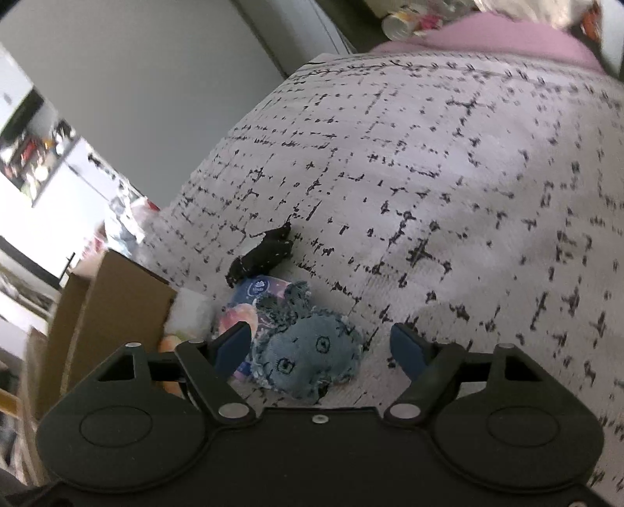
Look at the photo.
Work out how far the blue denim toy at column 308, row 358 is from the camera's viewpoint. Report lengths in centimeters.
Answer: 15
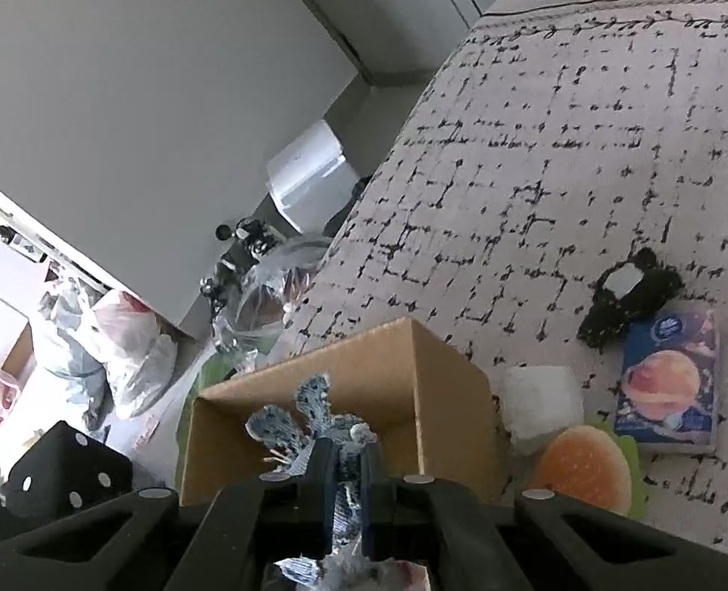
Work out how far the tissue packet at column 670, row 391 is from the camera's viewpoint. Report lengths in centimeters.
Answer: 23
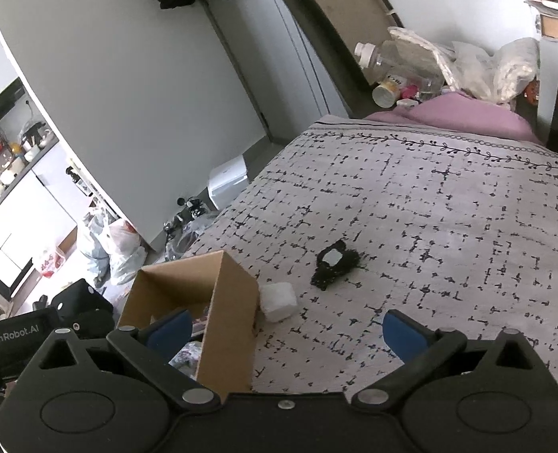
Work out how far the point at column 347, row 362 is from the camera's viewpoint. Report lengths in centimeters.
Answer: 27
